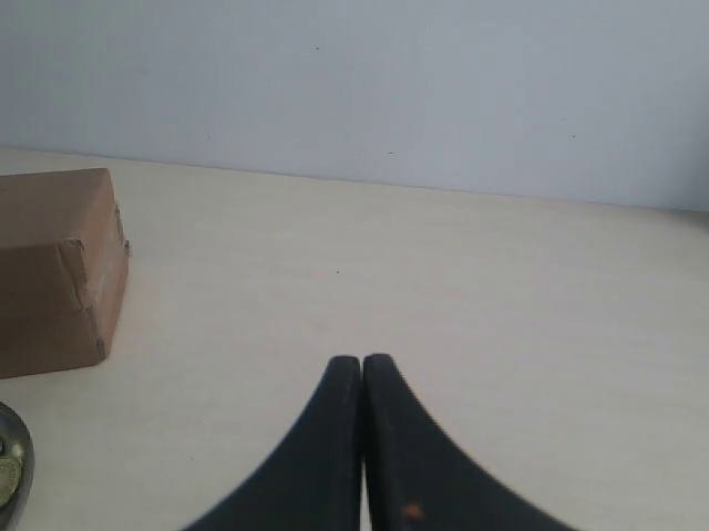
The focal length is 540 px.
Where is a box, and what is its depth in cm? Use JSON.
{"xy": [55, 271], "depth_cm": 35.5}
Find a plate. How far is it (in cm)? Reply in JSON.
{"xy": [20, 475], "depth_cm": 29.5}
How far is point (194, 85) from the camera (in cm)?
67.4
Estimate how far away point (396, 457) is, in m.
0.077
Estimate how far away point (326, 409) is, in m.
0.091
